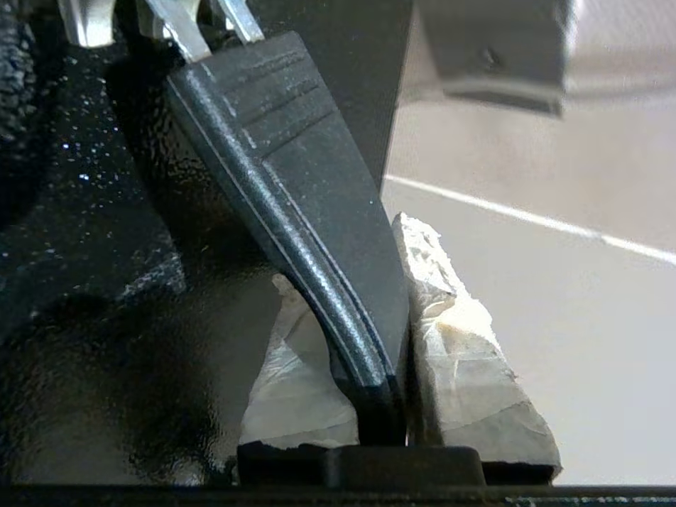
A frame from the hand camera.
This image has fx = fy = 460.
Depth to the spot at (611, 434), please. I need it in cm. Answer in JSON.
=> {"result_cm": 44.9}
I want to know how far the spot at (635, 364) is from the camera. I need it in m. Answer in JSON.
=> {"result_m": 0.459}
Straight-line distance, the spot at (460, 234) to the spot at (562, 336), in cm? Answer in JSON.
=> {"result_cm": 16.1}
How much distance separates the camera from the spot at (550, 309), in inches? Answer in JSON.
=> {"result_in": 19.8}
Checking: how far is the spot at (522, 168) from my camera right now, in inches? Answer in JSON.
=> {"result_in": 17.8}
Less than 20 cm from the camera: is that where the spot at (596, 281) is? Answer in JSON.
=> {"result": false}
